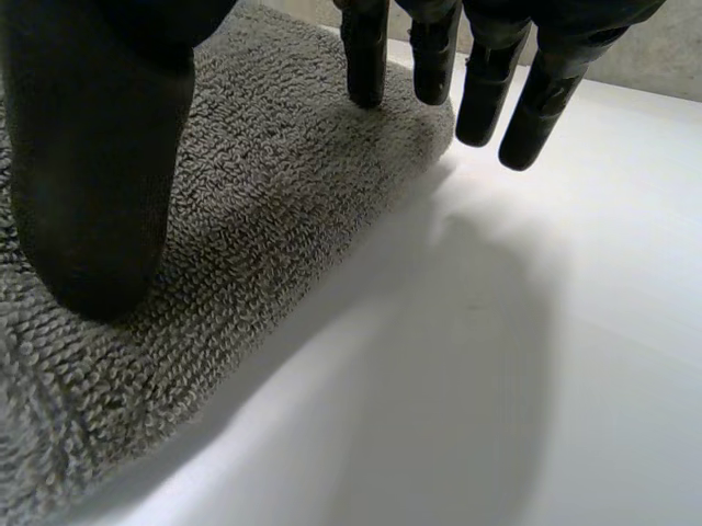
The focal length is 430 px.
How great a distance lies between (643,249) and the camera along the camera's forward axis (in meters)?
0.254

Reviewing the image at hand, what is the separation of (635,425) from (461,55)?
1.948 ft

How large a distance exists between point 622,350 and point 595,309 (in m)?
0.025

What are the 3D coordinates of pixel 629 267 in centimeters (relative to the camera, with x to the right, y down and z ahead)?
(15.8, 0.5, 24.0)

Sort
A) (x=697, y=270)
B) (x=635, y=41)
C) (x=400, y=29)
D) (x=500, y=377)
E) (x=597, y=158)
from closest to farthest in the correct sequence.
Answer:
(x=500, y=377), (x=697, y=270), (x=597, y=158), (x=635, y=41), (x=400, y=29)

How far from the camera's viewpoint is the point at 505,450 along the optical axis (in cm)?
15.6

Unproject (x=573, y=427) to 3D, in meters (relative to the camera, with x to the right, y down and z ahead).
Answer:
(0.087, 0.065, 0.165)

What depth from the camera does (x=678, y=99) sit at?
50.8cm

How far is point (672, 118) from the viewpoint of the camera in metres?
0.440

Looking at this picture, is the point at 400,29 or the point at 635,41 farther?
the point at 400,29

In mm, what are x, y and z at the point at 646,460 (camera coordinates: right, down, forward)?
(111, 74, 158)

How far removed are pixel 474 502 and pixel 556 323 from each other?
9.8 cm

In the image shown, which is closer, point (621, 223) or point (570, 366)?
point (570, 366)

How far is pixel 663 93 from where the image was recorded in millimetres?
534

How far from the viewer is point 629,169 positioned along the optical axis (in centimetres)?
33.2

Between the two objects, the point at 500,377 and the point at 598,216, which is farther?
the point at 598,216

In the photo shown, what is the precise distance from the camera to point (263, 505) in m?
0.140

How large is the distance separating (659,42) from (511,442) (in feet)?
1.908

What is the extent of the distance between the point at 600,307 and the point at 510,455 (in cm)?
10.2

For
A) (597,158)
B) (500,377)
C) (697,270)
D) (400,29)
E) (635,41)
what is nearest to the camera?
(500,377)

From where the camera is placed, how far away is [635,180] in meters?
0.318

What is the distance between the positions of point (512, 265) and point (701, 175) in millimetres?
221

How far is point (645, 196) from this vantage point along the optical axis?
30.1 cm
